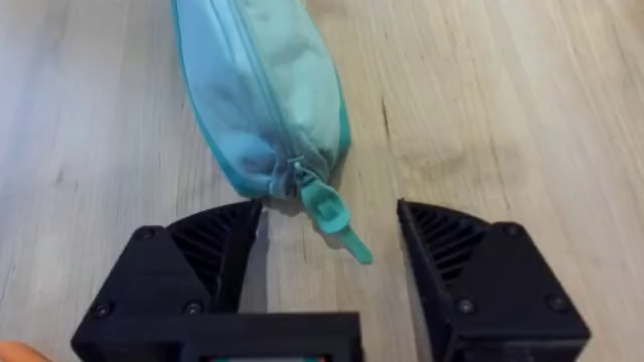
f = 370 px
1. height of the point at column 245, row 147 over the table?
1.8 inches.
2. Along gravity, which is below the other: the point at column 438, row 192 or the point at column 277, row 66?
The point at column 438, row 192.
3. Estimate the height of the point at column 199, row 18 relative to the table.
3.3 inches.
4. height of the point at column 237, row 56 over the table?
3.5 inches.
